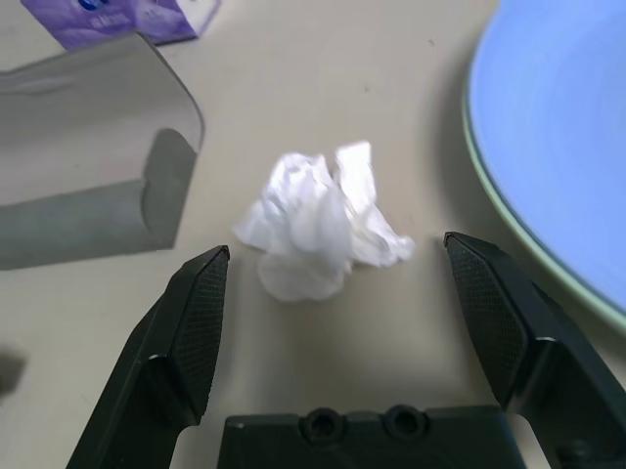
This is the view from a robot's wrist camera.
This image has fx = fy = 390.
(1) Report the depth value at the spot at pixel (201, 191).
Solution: I'd say 18 cm.
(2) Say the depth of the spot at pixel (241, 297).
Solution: Looks like 14 cm.
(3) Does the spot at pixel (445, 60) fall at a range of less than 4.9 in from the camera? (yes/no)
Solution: No
